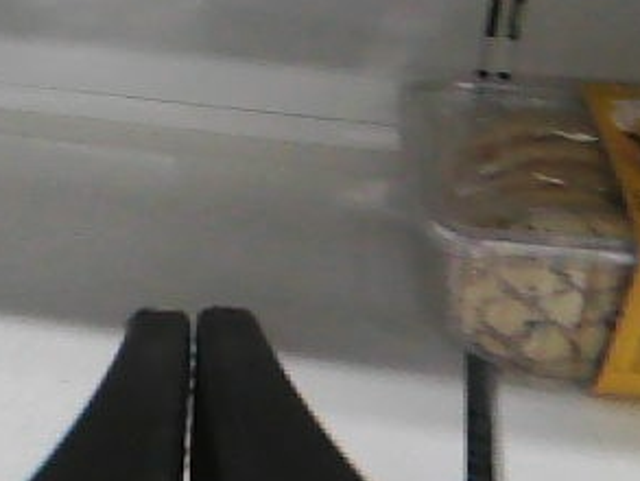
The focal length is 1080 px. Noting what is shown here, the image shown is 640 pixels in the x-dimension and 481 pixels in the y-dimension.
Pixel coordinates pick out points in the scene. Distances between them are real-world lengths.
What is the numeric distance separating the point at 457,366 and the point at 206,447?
42.5 cm

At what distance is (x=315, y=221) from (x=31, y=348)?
0.18 metres

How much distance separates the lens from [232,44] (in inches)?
25.49

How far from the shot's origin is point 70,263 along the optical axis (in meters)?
0.56

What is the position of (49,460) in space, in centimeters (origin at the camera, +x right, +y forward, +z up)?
(-2.1, 8.6, -1.7)

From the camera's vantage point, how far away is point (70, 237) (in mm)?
579

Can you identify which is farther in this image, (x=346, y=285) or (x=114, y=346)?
(x=346, y=285)

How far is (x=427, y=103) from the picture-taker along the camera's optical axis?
545 millimetres

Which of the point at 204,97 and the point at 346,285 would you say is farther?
the point at 204,97

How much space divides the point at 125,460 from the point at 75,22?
0.60 m

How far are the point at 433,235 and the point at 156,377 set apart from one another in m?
0.37

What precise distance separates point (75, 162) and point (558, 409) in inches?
12.32

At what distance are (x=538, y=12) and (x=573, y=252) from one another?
0.718ft

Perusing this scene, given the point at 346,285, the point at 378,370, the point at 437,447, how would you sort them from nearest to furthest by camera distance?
the point at 437,447 → the point at 378,370 → the point at 346,285

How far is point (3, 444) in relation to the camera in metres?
0.45

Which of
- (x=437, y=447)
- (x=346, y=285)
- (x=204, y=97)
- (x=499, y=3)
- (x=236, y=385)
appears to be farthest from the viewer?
(x=204, y=97)

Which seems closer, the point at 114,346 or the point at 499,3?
the point at 114,346

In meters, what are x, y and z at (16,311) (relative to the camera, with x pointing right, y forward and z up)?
(-0.148, 0.524, -0.035)

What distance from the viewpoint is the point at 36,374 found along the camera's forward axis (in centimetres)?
48.7

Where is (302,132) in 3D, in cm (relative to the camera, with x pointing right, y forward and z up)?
(-1.1, 67.1, 6.7)

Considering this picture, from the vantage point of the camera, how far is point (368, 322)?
53.6cm

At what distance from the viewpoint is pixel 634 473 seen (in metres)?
0.46

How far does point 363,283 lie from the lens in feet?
1.84
